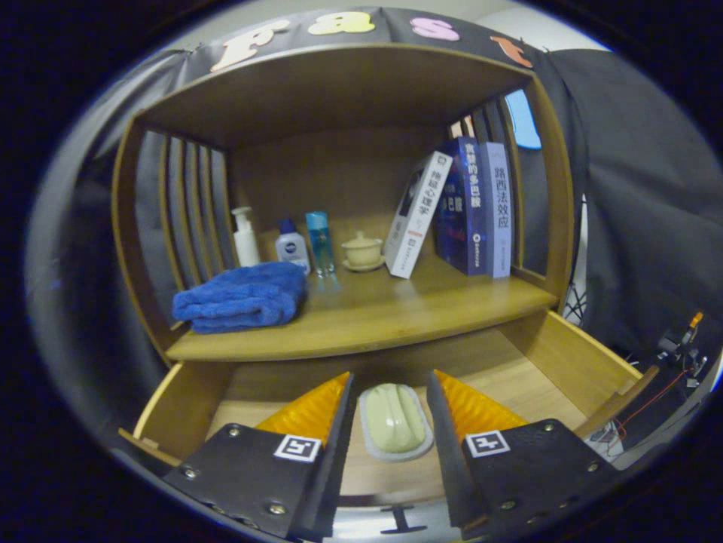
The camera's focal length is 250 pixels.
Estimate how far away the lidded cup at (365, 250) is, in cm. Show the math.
Real span ≈ 6.9 cm
Opposite edges: (344, 252), (381, 250)
Span in pixels = √((381 - 344)² + (252 - 250)²) = 37 px
Depth = focal length · real span / span in pixels = 250 · 6.9 / 37 = 46.6 cm
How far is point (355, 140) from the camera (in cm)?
46.2
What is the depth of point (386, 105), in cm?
34.9
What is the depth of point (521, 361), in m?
0.311
